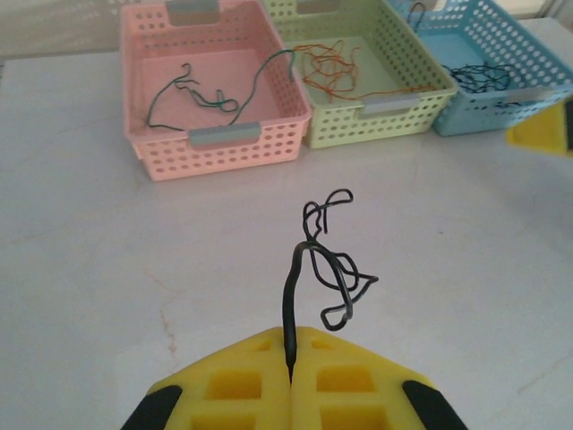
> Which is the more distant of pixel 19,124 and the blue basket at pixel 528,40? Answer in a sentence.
Of pixel 19,124 and the blue basket at pixel 528,40, the one with the larger depth is the blue basket at pixel 528,40.
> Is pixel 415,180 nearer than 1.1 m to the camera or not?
Yes
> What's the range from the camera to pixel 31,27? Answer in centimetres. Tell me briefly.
Along the camera's viewing axis, pixel 31,27 is 55.7 cm out.
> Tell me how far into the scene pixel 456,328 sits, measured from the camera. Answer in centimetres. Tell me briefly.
Pixel 456,328 is at a depth of 36.3 cm.
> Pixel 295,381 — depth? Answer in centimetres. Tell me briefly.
Pixel 295,381 appears at a camera distance of 6.6 cm.
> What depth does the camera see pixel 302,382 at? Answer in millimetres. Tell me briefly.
Looking through the camera, pixel 302,382 is about 66 mm away.
